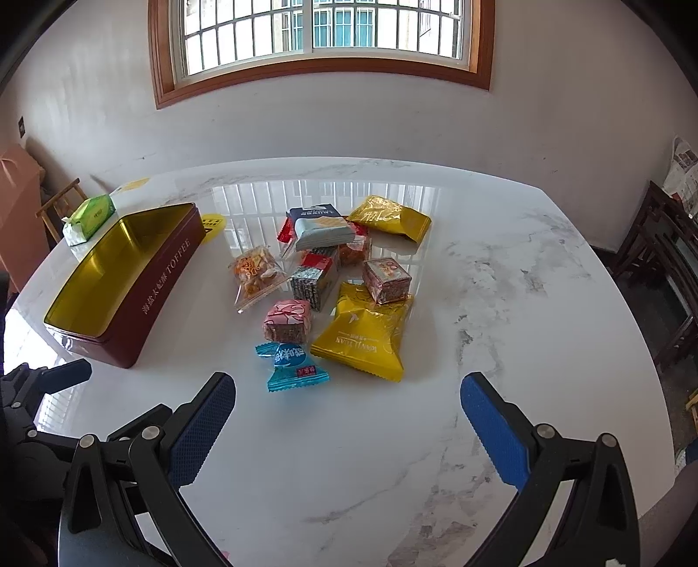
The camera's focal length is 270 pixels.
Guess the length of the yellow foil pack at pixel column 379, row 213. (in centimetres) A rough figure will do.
10cm
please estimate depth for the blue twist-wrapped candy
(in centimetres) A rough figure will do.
18cm
